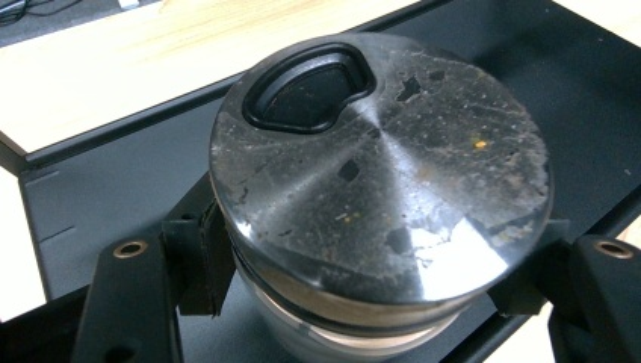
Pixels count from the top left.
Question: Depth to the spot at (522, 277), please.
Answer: The camera is 7.7 cm from the spot at (522, 277).

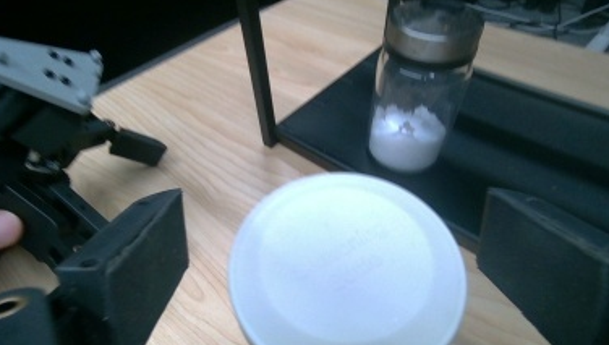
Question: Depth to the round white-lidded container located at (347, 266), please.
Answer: The camera is 8.1 cm from the round white-lidded container located at (347, 266).

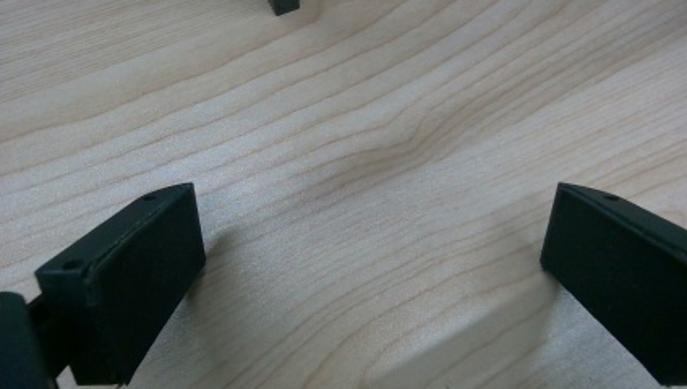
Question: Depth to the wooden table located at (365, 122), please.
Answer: The camera is 15.1 cm from the wooden table located at (365, 122).

